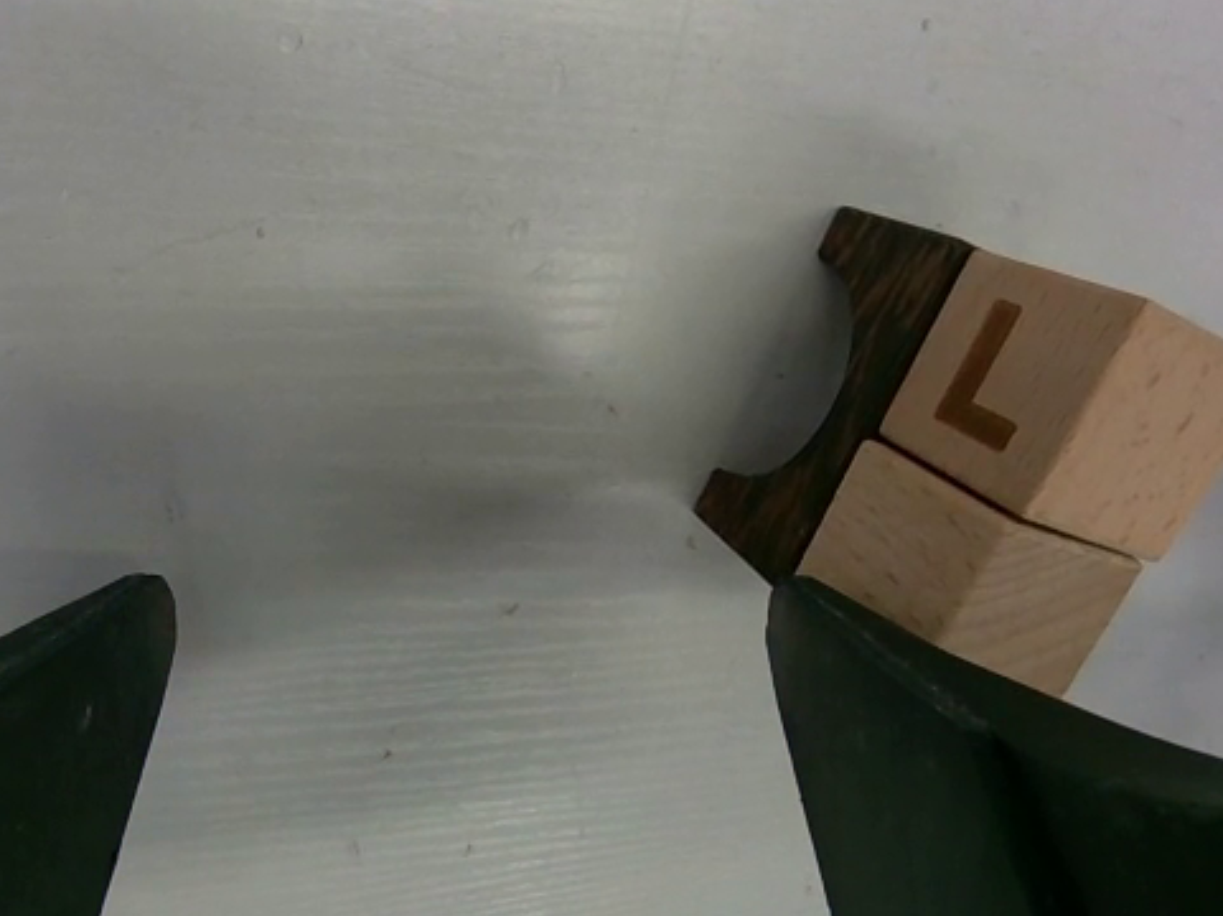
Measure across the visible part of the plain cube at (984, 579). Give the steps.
Actual span: about 4.1 cm
Edge pixels: (830, 509), (1100, 633)
Span in the image = sqrt((1100 - 830)^2 + (633 - 509)^2) = 297 px
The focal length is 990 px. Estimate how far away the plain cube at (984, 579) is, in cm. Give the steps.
Distance from the camera = focal length * actual span / span in the image = 990 * 4.1 / 297 = 13.7 cm
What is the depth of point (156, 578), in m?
0.147
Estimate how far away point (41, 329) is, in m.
0.134
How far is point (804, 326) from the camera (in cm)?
17.4
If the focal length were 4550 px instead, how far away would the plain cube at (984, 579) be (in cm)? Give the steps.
Distance from the camera = focal length * actual span / span in the image = 4550 * 4.1 / 297 = 62.8 cm
